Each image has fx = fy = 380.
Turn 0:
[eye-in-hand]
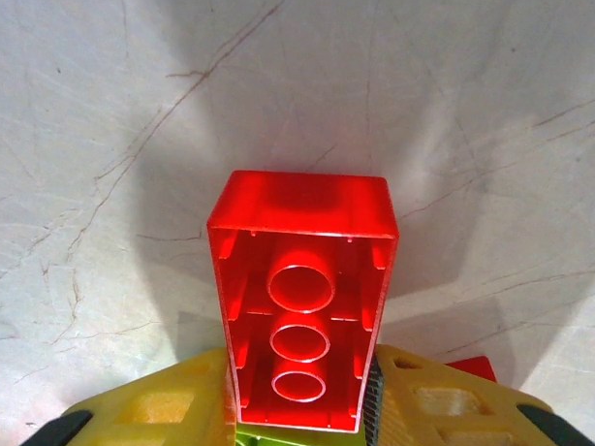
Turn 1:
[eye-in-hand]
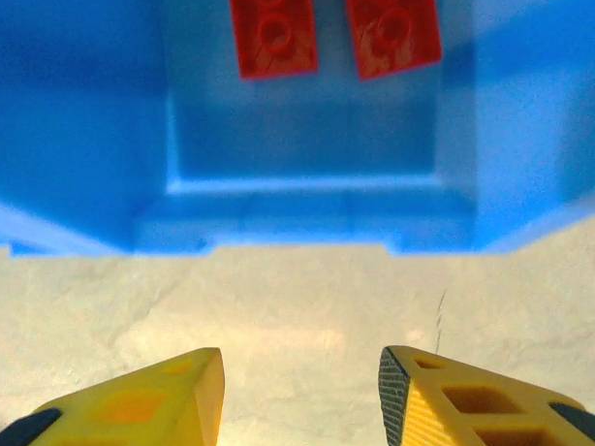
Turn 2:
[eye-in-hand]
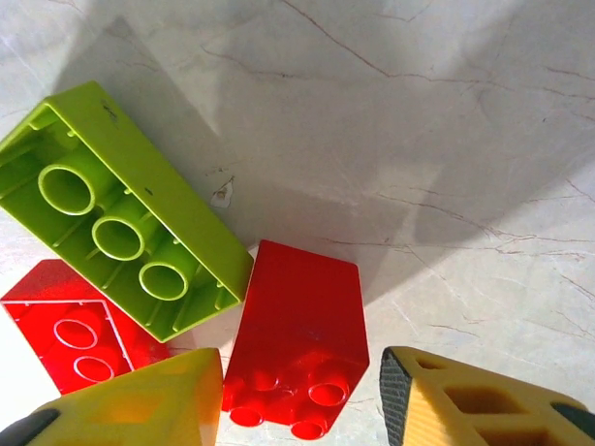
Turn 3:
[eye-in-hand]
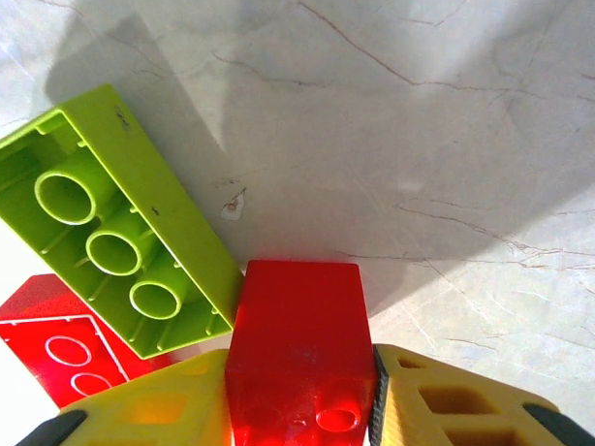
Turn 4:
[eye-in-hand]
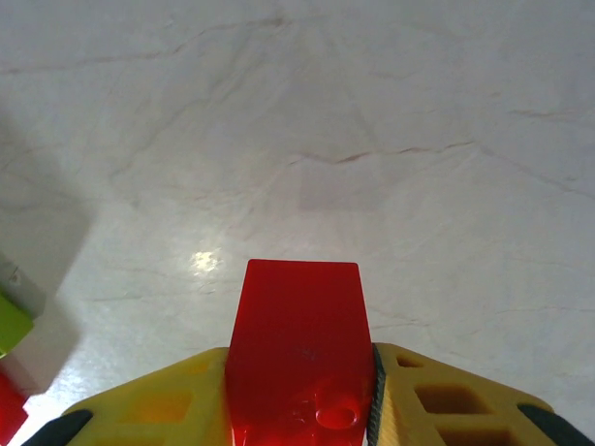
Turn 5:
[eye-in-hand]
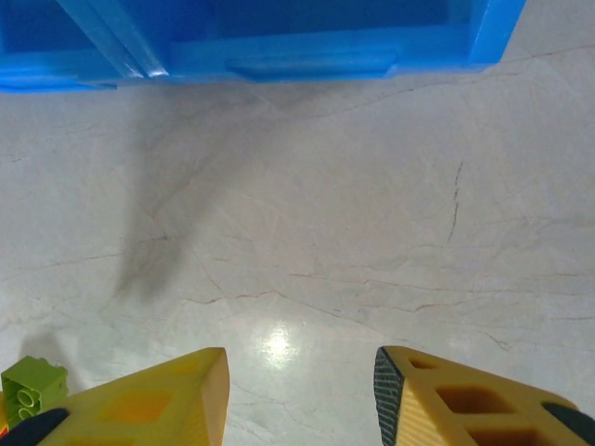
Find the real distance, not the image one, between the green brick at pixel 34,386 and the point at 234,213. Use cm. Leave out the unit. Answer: 16.6
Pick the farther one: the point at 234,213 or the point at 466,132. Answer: point at 234,213
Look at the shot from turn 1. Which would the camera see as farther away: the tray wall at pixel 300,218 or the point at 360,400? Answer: point at 360,400
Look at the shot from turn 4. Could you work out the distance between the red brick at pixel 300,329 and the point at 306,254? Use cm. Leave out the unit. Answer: 7.8
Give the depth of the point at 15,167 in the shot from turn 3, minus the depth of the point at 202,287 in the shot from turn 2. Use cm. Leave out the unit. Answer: -2.8
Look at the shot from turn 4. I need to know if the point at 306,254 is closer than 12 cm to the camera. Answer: No.
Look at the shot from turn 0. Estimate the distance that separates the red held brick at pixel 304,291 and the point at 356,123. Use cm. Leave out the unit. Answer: 3.4
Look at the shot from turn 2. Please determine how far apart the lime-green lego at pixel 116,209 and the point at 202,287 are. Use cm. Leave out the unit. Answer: 3.3
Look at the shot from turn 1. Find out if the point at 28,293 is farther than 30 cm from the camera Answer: No.
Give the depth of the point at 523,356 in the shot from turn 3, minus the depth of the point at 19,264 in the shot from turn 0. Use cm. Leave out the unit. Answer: 2.4
